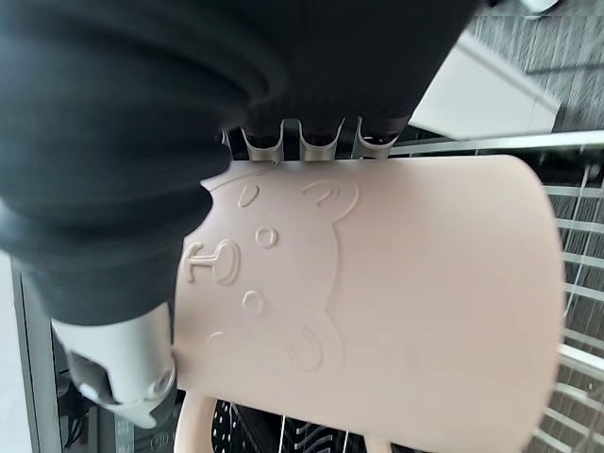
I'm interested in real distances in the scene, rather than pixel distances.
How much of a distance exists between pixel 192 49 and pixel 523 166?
0.297ft

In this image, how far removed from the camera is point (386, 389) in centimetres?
8.1

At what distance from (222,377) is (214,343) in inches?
0.42

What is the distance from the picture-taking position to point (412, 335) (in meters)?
0.079

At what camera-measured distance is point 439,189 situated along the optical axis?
0.085 meters

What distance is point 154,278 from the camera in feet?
0.219

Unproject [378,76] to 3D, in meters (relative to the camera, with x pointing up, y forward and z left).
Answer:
(0.038, 0.069, -0.021)

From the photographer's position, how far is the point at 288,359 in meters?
0.086

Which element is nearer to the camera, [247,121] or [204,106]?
[204,106]

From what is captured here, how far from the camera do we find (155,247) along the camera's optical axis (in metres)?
0.061

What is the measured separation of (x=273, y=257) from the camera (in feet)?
0.298

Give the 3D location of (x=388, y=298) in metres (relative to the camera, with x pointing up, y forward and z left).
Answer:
(-0.016, 0.082, -0.028)

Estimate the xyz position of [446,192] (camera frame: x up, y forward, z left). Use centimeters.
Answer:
(1.4, 8.4, -4.5)

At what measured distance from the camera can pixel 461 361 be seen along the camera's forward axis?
7.5 centimetres

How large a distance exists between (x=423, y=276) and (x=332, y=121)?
0.051m

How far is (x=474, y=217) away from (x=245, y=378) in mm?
79

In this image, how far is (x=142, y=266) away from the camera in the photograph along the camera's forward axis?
63mm

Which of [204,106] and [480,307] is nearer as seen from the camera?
[204,106]

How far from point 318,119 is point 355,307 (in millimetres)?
55

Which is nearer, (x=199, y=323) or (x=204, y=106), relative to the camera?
(x=204, y=106)

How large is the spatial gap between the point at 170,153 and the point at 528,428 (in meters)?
0.105
